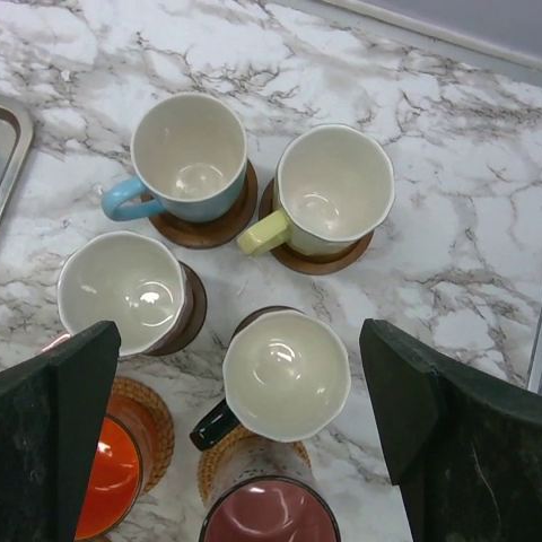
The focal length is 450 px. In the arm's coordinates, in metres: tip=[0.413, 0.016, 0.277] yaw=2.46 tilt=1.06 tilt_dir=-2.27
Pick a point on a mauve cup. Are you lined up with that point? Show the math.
Mauve cup: pixel (265, 499)
Spot straight below the gripper: (237, 340)
Offset right in the image ~ 0.018 m
Offset up in the image ~ -0.099 m
Image right, in the arm's axes = (cos(yaw), sin(yaw)) = (cos(2.46), sin(2.46)) = (-0.777, 0.630)
Image up, in the arm's axes = (-sin(yaw), cos(yaw)) = (-0.630, -0.777)
Move = offset right * image right + offset up * image up = 0.018 * (-0.777, 0.630) + (-0.099) * (-0.630, -0.777) = (0.048, 0.088) m
Target = tip + move = (0.413, 0.016) + (0.048, 0.088) = (0.461, 0.104) m
Distance to move = sqrt(0.048**2 + 0.088**2) = 0.100 m
Lined up (within 0.02 m)? 0.100 >= 0.02, so no
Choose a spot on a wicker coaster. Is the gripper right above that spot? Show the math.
Wicker coaster: pixel (128, 388)
Spot straight below the gripper: (237, 340)
Offset right in the image ~ -0.096 m
Offset up in the image ~ -0.039 m
Image right, in the arm's axes = (cos(yaw), sin(yaw)) = (cos(2.46), sin(2.46)) = (-0.777, 0.630)
Image up, in the arm's axes = (-sin(yaw), cos(yaw)) = (-0.630, -0.777)
Move = offset right * image right + offset up * image up = -0.096 * (-0.777, 0.630) + (-0.039) * (-0.630, -0.777) = (0.099, -0.030) m
Target = tip + move = (0.413, 0.016) + (0.099, -0.030) = (0.512, -0.014) m
Distance to move = sqrt(0.099**2 + (-0.030)**2) = 0.103 m
Lined up (within 0.02 m)? 0.103 >= 0.02, so no
